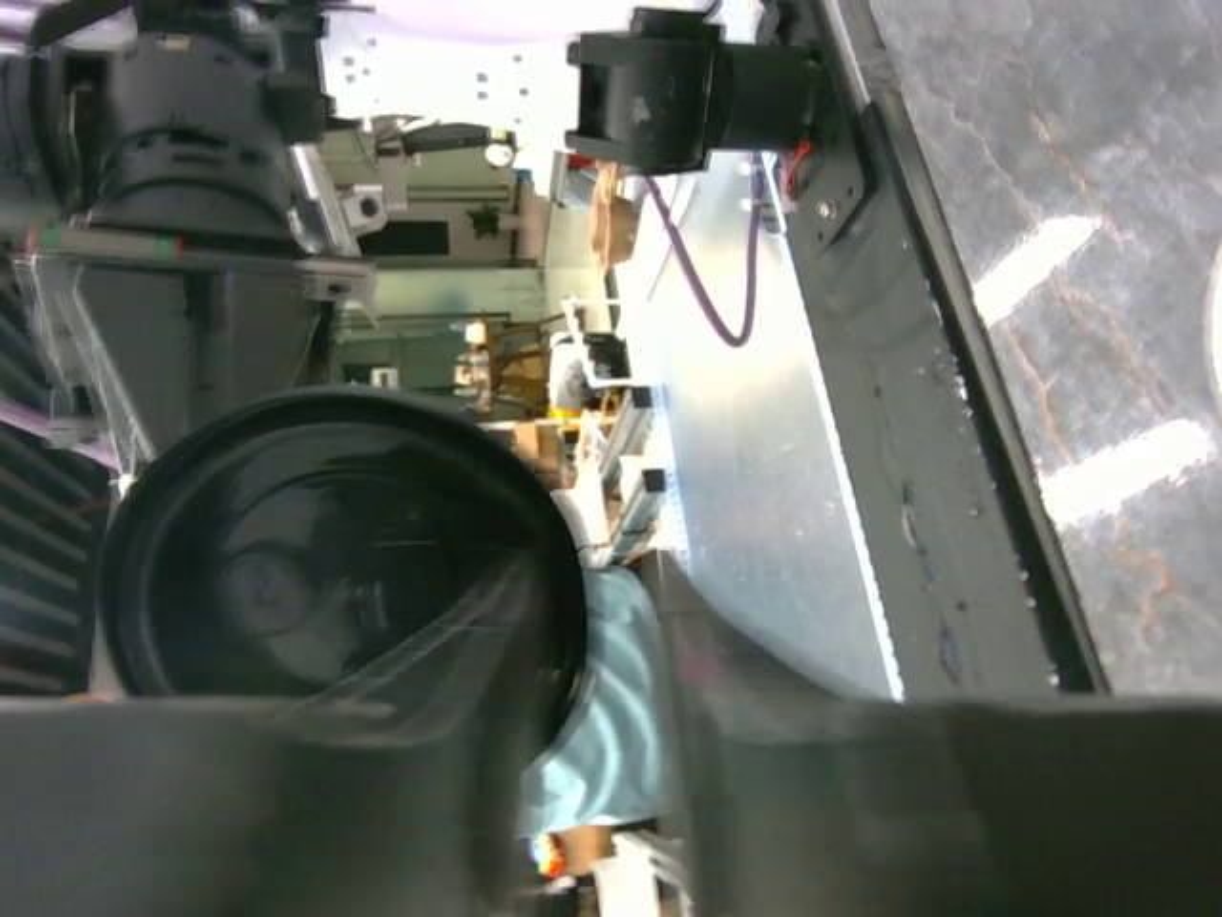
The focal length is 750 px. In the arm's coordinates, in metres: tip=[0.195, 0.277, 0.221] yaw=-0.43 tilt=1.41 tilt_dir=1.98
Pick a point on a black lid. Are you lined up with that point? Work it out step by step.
Black lid: at (316, 524)
Spot straight below the gripper: (597, 564)
Error right in the image ≈ -0.015 m
Error up in the image ≈ 0.008 m
Image right, in the arm's axes = (cos(yaw), sin(yaw)) = (cos(-0.43), sin(-0.43)) = (0.909, -0.417)
Image up, in the arm's axes = (-sin(yaw), cos(yaw)) = (0.417, 0.909)
Move = error right * image right + error up * image up = -0.015 * (0.909, -0.417) + 0.008 * (0.417, 0.909) = (-0.010, 0.014) m
Target = tip + move = (0.195, 0.277) + (-0.010, 0.014) = (0.185, 0.291) m
Distance to move = sqrt((-0.010)^2 + 0.014^2) = 0.017 m
Lined up (within 0.02 m)? 0.017 < 0.02, so yes
